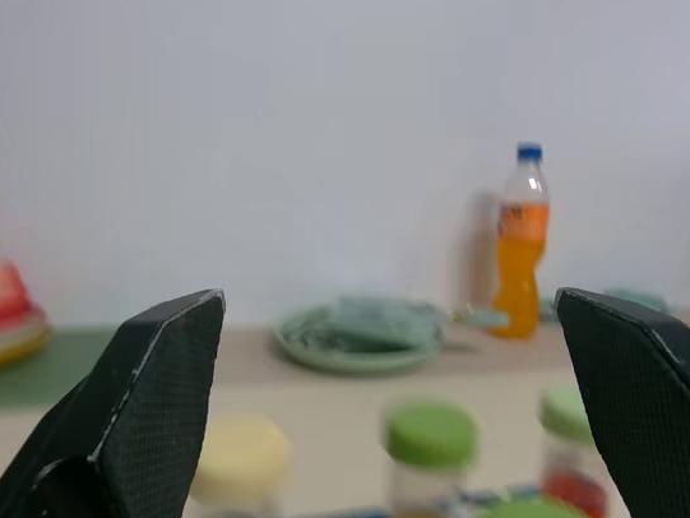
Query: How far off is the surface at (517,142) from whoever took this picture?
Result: ~69.5 centimetres
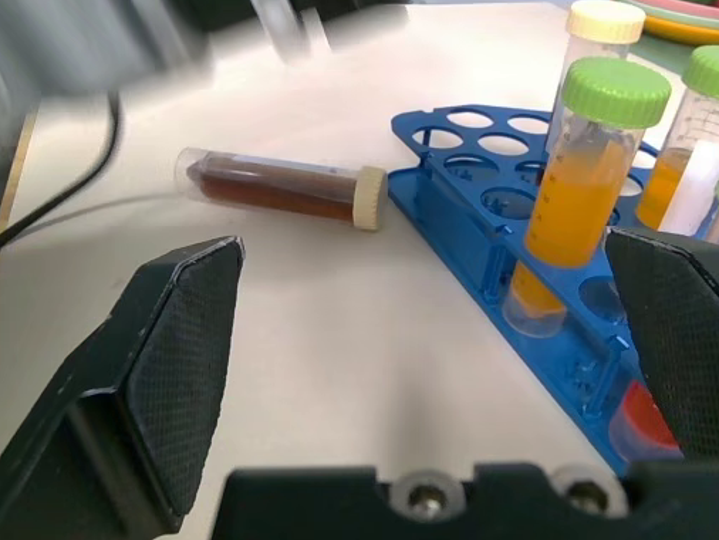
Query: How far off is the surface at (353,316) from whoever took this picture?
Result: ~24.8 centimetres
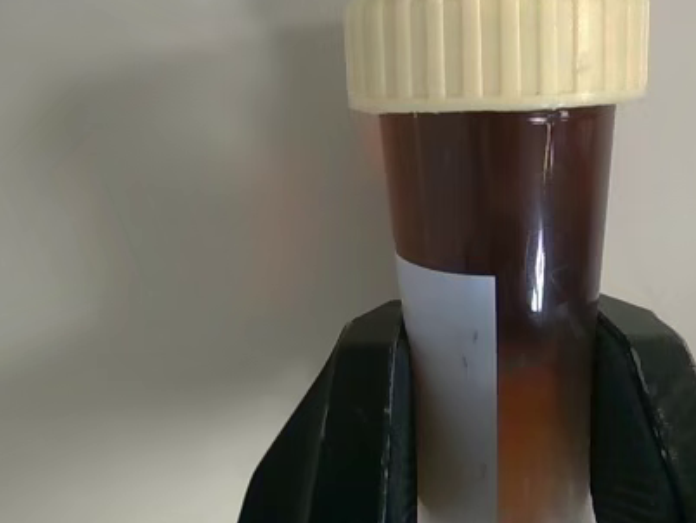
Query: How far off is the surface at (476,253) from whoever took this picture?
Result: ~7.3 centimetres
